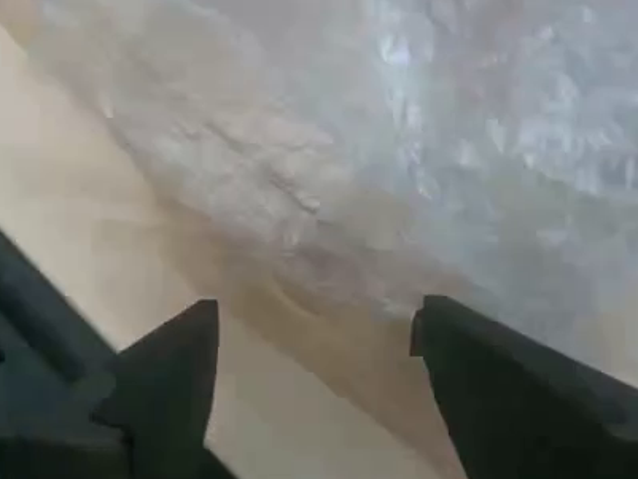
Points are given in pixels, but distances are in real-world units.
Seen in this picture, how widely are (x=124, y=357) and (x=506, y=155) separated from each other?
0.285 ft

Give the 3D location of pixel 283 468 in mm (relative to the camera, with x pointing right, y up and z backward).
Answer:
(-8, -48, -109)

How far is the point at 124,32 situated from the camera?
4.54 inches

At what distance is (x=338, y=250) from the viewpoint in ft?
0.37

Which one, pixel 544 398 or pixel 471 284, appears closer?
pixel 544 398

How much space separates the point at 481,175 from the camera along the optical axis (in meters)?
0.11

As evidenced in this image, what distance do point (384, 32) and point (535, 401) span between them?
82 mm

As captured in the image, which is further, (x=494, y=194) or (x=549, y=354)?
(x=494, y=194)

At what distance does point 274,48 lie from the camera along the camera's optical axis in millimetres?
115

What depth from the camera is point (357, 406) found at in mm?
110

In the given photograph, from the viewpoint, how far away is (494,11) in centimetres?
11.6

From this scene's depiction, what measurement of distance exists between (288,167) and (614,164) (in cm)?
6.9

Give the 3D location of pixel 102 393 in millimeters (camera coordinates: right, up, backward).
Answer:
(-27, -19, -62)

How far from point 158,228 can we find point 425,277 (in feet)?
0.20

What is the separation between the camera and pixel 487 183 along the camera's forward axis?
11.4 centimetres

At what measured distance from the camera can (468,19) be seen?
0.379 ft

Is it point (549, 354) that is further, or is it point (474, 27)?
point (474, 27)

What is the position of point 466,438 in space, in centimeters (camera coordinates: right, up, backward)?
(2.5, -3.4, -9.0)

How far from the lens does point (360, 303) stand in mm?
114

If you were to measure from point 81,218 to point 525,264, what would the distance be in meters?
0.10

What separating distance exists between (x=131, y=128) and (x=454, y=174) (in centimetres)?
7.3
